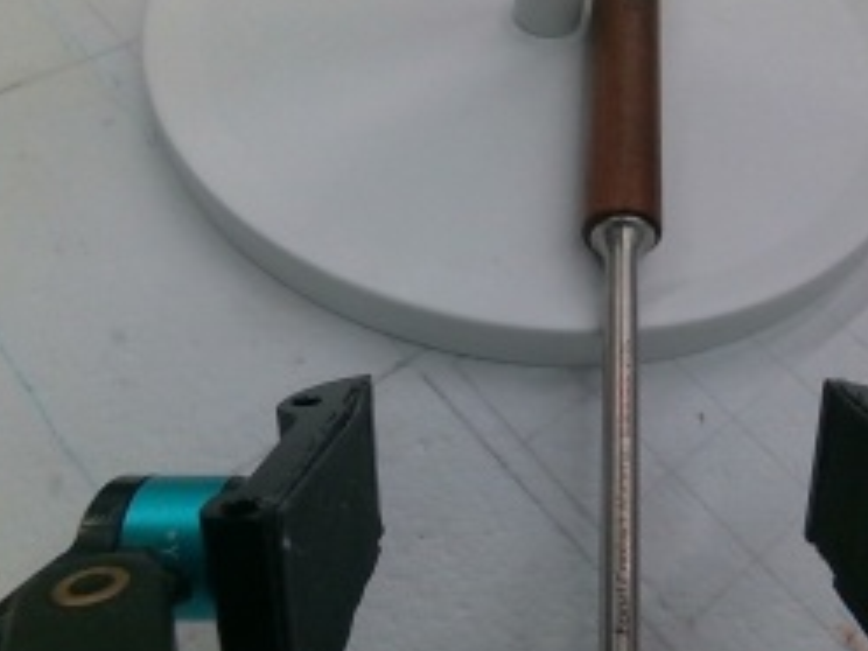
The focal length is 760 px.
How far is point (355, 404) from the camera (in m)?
0.10
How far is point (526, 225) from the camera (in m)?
0.17
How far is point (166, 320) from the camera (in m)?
0.17
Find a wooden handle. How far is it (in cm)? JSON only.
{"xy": [617, 166], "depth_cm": 16.4}
